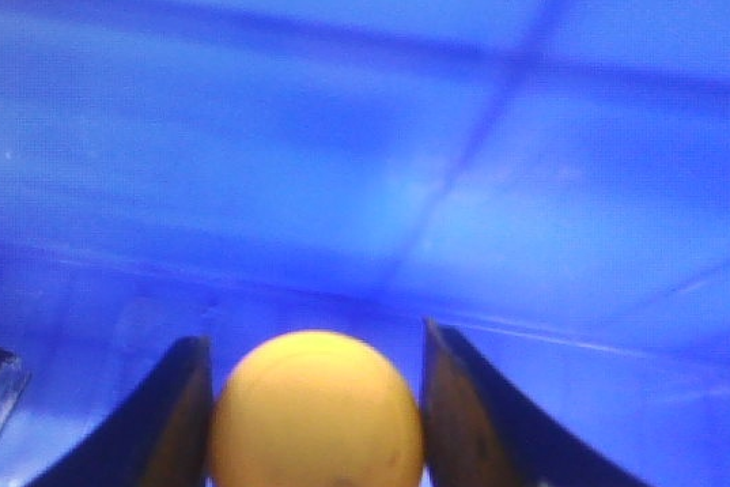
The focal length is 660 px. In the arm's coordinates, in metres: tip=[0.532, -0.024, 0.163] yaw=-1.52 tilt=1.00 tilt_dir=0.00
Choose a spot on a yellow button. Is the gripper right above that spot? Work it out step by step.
Yellow button: at (318, 435)
Where the gripper would land: (317, 383)
Error right in the image: about -0.001 m
Error up in the image: about -0.012 m
Image right, in the arm's axes = (cos(yaw), sin(yaw)) = (cos(-1.52), sin(-1.52)) = (0.051, -0.999)
Image up, in the arm's axes = (-sin(yaw), cos(yaw)) = (0.999, 0.051)
Move = error right * image right + error up * image up = -0.001 * (0.051, -0.999) + (-0.012) * (0.999, 0.051) = (-0.012, 0.000) m
Goal = tip + move = (0.532, -0.024) + (-0.012, 0.000) = (0.520, -0.024) m
Length of the move = sqrt((-0.012)^2 + 0.000^2) = 0.012 m
Lined up (within 0.02 m)? 0.012 < 0.02, so yes
